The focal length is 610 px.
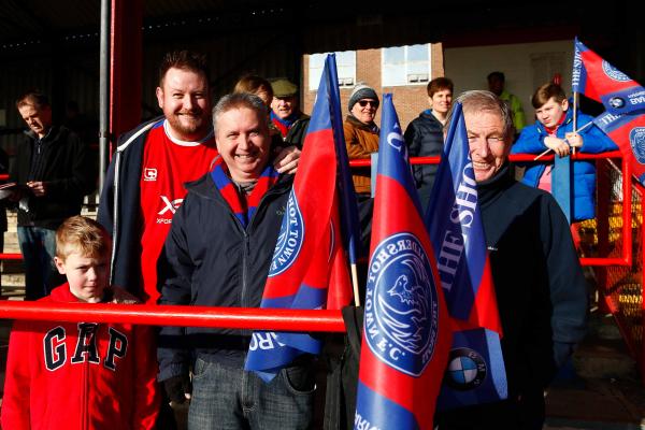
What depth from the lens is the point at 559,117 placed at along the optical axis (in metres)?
4.68

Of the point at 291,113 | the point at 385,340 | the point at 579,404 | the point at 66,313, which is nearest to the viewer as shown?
the point at 385,340

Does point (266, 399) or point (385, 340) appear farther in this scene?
point (266, 399)

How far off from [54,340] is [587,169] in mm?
3868

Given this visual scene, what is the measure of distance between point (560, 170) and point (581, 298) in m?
2.93

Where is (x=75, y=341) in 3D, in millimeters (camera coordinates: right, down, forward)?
(-890, 456, 2213)

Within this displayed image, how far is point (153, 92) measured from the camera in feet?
49.3

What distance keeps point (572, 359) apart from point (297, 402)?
2.98 meters

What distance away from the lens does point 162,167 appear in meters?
2.65

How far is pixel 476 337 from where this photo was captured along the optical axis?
1.54m

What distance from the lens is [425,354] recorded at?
4.62ft

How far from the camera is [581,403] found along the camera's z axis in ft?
12.6

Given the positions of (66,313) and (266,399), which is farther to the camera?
(266,399)

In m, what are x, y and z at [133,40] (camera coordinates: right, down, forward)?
(-1.44, -1.33, 4.66)

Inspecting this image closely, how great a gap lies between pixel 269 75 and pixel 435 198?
39.8 feet

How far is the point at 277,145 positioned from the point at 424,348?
1.19m

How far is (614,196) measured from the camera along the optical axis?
5191 mm

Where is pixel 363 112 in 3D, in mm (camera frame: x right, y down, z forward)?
(325, -807, 4820)

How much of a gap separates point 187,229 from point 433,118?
3.27m

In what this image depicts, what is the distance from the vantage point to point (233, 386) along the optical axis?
81.3 inches

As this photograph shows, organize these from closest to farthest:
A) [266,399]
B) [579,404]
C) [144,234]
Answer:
[266,399] → [144,234] → [579,404]

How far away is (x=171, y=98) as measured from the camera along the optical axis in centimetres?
256

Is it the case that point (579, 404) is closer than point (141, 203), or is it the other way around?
point (141, 203)
